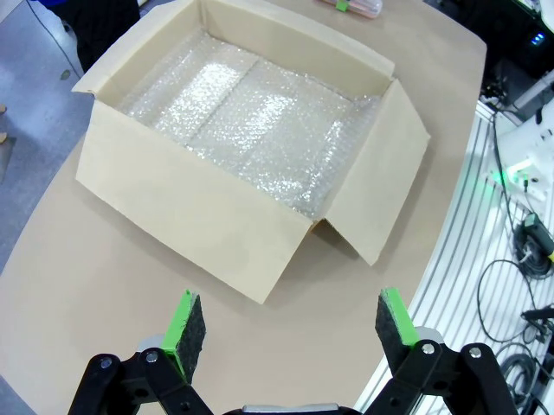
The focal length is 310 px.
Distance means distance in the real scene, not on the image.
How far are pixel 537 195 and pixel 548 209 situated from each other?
0.057 meters

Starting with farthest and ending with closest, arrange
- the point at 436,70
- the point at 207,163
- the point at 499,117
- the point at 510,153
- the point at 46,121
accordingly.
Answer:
the point at 46,121, the point at 499,117, the point at 510,153, the point at 436,70, the point at 207,163

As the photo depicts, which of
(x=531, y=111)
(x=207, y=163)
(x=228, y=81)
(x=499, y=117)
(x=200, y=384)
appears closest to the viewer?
(x=207, y=163)

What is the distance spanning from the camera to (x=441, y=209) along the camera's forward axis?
470 mm

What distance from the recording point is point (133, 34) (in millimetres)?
420

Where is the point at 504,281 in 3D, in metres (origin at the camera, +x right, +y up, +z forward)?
(0.546, -0.166, 0.601)

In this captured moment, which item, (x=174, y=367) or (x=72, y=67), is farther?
(x=72, y=67)

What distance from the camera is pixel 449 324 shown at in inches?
22.32

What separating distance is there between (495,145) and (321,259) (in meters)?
0.618

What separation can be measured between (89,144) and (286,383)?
43.5 cm

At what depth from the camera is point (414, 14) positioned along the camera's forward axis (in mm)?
599

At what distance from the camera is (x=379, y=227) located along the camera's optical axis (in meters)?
0.397

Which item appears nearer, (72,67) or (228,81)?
(228,81)

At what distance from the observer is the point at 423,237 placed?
45.5 cm

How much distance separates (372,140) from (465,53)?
1.584 feet

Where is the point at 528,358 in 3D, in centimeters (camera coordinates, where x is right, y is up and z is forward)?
(62.6, -36.4, 53.4)

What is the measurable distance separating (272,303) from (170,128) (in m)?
0.302

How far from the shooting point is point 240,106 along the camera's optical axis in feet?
1.571

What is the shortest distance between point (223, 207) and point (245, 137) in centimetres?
14.9

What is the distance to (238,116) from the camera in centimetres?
47.4

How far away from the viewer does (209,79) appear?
19.08 inches

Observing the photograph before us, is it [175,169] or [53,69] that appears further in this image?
[53,69]

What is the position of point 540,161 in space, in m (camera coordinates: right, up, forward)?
(0.642, 0.124, 0.562)
